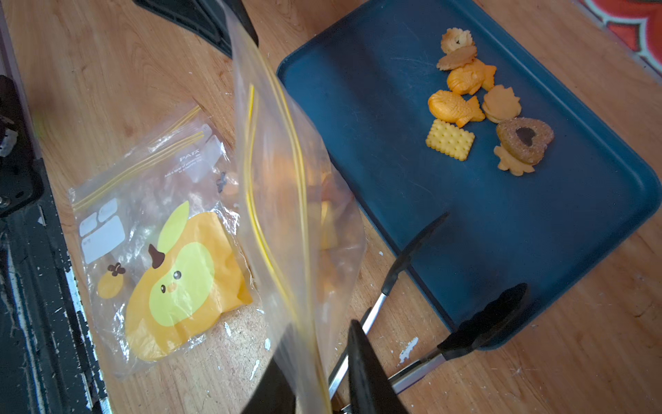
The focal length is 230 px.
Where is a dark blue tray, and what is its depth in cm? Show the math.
Location: (532, 229)
Opposite edges: (371, 219), (551, 74)
Span in pixels = sqrt((551 - 371)^2 + (219 - 74)^2) = 231 px
Actual span ≈ 27.2 cm
Depth = focal length * actual span / span in pixels = 230 * 27.2 / 231 = 27.1 cm
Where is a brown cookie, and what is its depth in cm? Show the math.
Location: (525, 134)
Opposite edges: (512, 154), (532, 119)
Span in pixels = sqrt((532 - 512)^2 + (154 - 119)^2) = 40 px
Actual span ≈ 4.5 cm
Depth = focal length * actual span / span in pixels = 230 * 4.5 / 40 = 25.9 cm
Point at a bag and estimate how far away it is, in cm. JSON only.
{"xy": [164, 263], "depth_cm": 22.8}
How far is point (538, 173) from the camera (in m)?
0.260
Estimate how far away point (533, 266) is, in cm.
24.0
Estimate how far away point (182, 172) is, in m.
0.282
